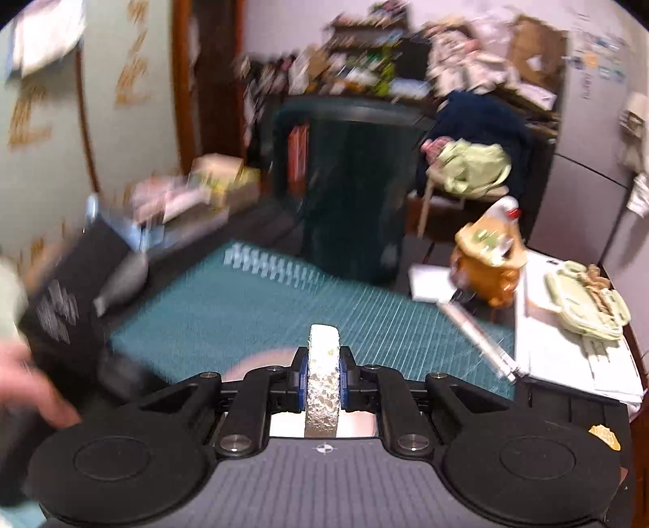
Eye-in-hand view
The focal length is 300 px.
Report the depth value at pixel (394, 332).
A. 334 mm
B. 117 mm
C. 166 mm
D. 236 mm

A.

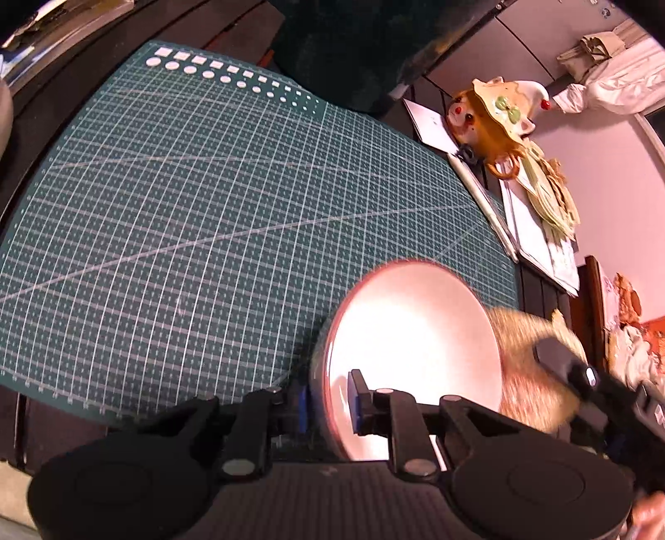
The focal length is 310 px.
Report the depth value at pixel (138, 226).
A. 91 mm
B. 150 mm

B.

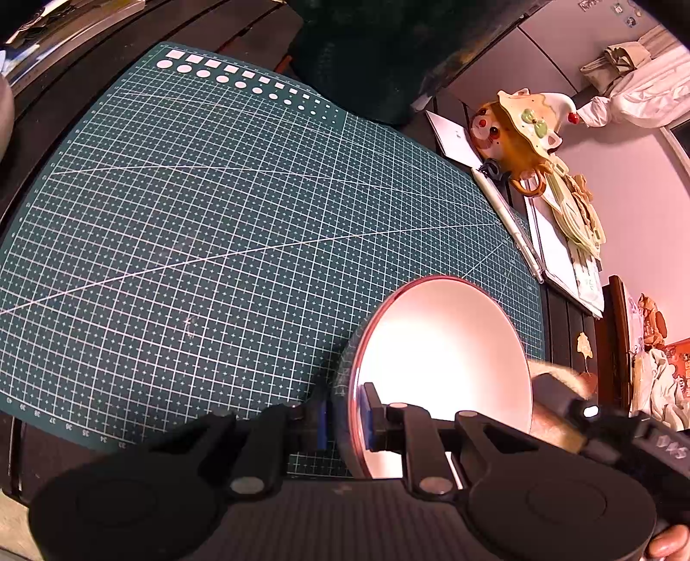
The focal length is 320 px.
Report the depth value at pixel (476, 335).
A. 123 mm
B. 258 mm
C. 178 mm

C.

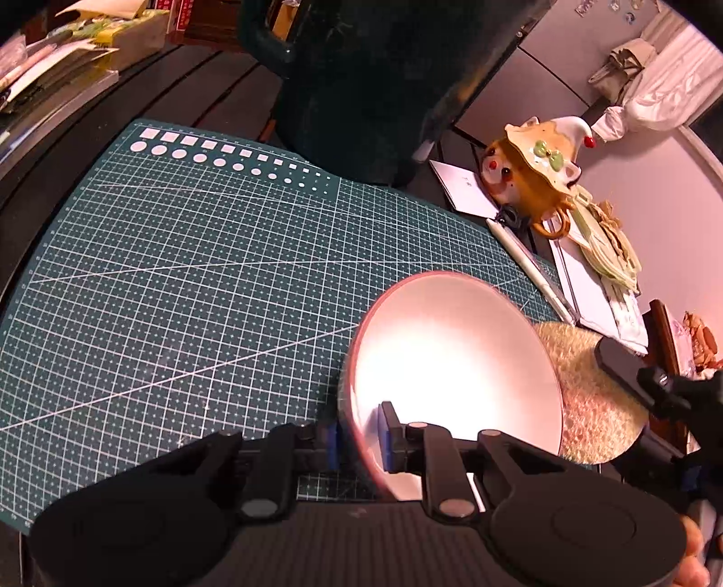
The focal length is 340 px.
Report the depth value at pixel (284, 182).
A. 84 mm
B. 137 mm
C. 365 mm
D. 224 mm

D.

